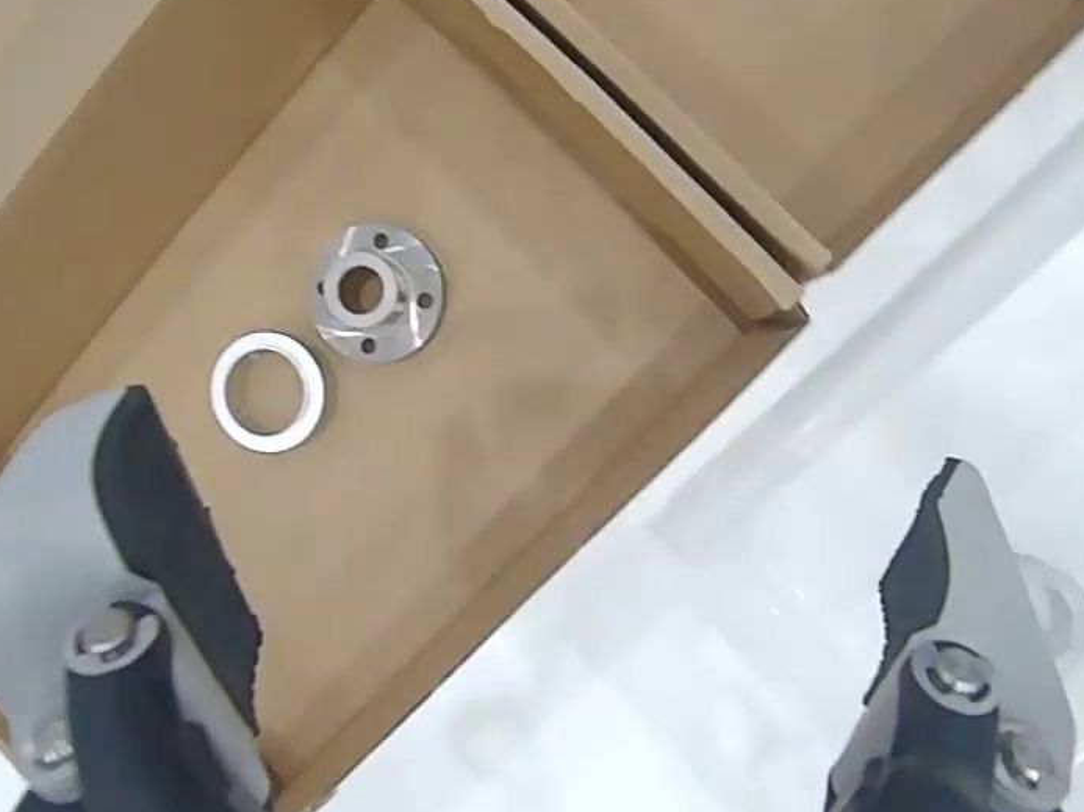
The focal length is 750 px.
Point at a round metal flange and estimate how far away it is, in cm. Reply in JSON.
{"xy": [374, 302], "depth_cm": 29.9}
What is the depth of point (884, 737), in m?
0.081
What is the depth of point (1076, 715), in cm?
28.3
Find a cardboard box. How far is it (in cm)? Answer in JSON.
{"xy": [208, 50], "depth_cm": 27.0}
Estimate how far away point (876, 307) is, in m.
0.279
